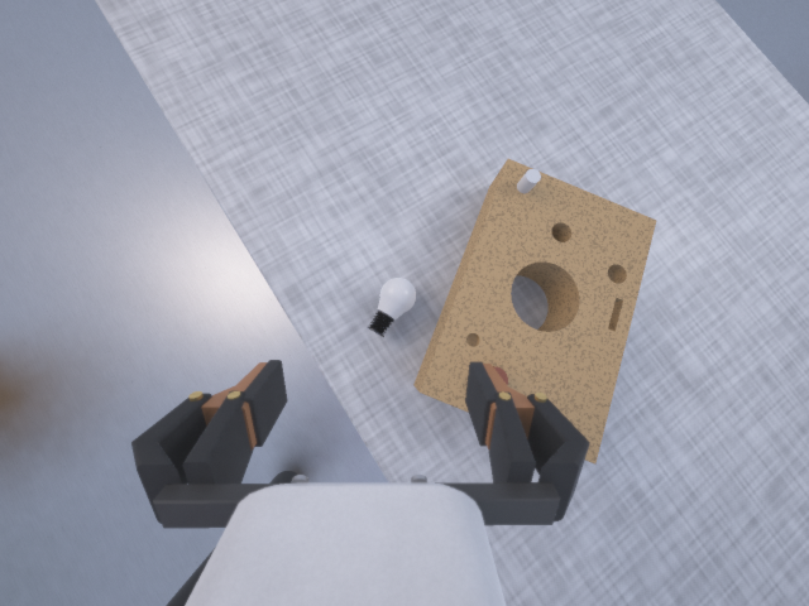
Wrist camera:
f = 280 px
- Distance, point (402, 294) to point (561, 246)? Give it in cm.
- 13.2 cm.
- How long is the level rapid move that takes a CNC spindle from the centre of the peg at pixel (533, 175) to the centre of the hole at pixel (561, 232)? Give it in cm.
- 4.8 cm.
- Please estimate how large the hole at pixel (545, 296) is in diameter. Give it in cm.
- 5.5 cm.
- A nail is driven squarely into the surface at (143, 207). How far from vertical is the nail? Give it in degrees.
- 0°.
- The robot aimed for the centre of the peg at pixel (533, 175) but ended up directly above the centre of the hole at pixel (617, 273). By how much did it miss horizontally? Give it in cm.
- 10.1 cm.
